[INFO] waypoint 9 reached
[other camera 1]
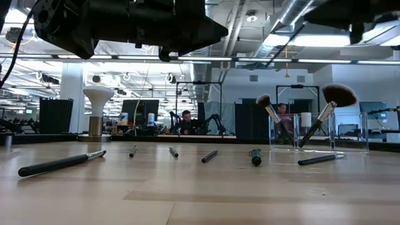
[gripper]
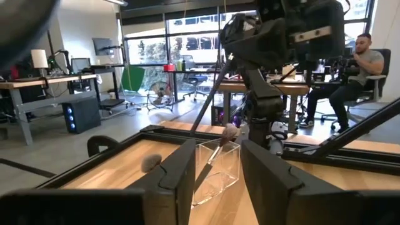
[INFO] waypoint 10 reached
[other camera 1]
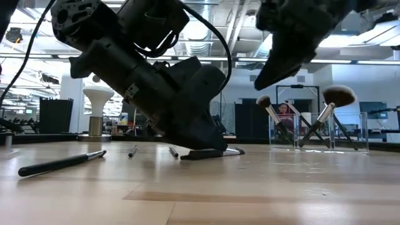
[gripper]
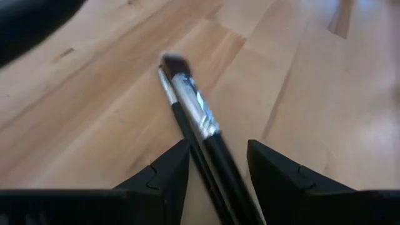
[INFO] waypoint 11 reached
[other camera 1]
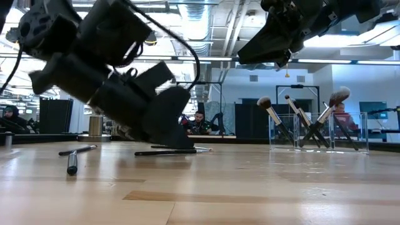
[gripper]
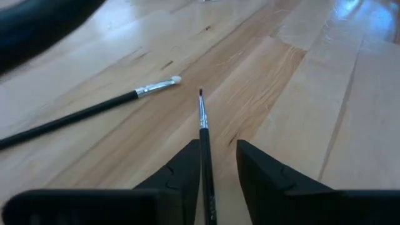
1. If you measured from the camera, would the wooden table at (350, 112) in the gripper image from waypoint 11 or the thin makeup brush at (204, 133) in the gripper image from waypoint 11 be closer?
The thin makeup brush is closer to the camera.
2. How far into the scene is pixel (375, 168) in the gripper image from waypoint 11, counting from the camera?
Around 0.13 m.
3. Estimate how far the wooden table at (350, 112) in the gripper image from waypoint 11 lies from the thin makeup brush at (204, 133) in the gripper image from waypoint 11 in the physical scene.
They're about 0.12 m apart.
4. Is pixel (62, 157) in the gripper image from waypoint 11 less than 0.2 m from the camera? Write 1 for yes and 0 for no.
1
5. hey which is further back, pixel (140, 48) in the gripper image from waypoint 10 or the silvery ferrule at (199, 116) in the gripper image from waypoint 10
Pixel (140, 48) in the gripper image from waypoint 10 lies farther out.
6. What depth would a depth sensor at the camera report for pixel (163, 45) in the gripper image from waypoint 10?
0.16 m.
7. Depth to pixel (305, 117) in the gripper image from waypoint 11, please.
Maybe 0.15 m.
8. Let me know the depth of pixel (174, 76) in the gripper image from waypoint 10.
Roughly 0.13 m from the viewpoint.
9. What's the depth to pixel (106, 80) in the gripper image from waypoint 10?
It's about 0.13 m away.
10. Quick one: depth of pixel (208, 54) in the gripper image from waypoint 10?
It's about 0.16 m away.
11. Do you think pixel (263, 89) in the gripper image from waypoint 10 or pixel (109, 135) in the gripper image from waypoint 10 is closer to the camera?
Pixel (109, 135) in the gripper image from waypoint 10 is in front.
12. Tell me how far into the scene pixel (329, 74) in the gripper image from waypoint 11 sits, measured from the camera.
That's 0.19 m.
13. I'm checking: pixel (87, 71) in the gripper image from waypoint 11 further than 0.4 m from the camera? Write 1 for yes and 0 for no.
0
